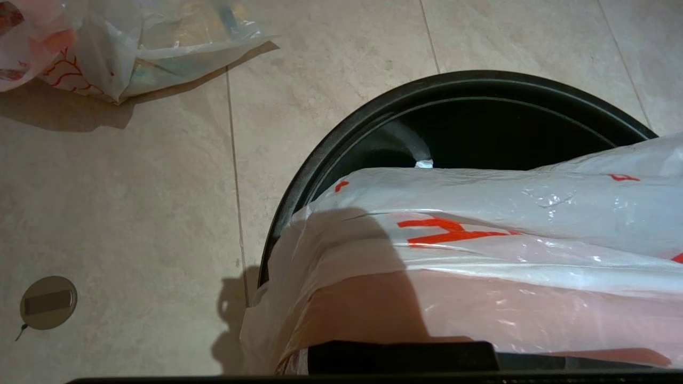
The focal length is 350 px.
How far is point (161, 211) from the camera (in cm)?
43.7
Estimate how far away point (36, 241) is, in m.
0.414
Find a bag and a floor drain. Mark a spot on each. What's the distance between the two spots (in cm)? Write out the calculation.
Bag: pixel (152, 43), depth: about 42.2 cm
Floor drain: pixel (48, 300), depth: about 39.8 cm
Gap in the image plane: about 32.8 cm
Depth gap = 42.2 - 39.8 = 2.4 cm
Total distance = sqrt(gap in the image plane^2 + depth gap^2) = sqrt(32.8^2 + 2.4^2) = 32.9 cm
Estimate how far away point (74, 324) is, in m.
0.394
